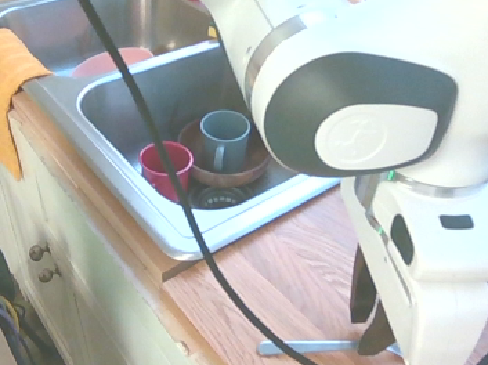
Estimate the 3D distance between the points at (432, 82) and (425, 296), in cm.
14.0
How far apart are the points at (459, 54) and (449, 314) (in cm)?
16.4
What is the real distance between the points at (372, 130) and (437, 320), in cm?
13.9
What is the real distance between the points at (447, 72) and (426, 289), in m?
0.14
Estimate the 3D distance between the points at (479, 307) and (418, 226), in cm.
6.3
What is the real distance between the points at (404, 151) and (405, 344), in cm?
15.2
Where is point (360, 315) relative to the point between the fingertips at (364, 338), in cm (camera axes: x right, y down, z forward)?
-0.1, -1.7, 1.0
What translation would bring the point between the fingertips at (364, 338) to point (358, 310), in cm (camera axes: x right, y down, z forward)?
-0.4, -2.4, 0.5
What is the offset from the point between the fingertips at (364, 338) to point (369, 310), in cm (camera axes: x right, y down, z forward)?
0.7, -2.4, 0.5
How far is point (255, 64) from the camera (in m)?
0.33
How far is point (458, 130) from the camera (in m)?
0.33
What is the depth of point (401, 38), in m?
0.30
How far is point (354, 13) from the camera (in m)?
0.31
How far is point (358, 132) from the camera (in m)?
0.30
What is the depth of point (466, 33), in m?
0.30
